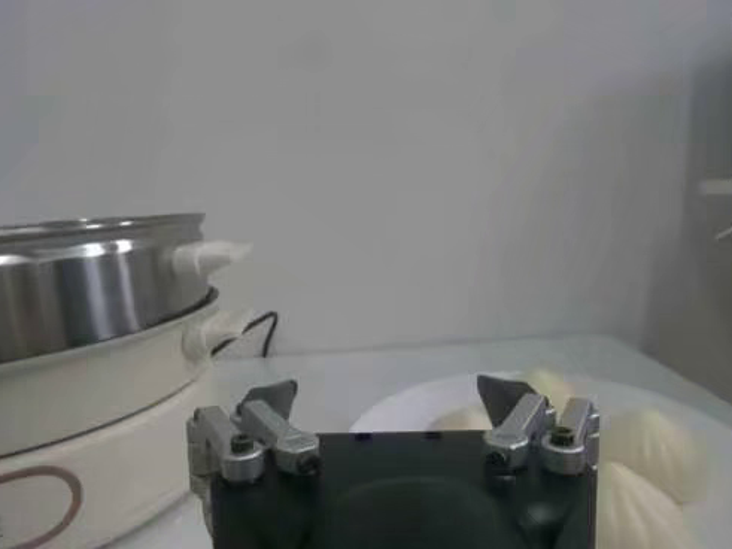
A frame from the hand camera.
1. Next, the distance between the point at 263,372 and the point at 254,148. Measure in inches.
12 inches
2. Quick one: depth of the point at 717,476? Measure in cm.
34 centimetres
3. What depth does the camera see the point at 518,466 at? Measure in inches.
6 inches
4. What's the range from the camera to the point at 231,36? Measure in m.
0.64 metres
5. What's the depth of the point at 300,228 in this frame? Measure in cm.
69 centimetres
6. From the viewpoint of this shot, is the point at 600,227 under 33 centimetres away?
No
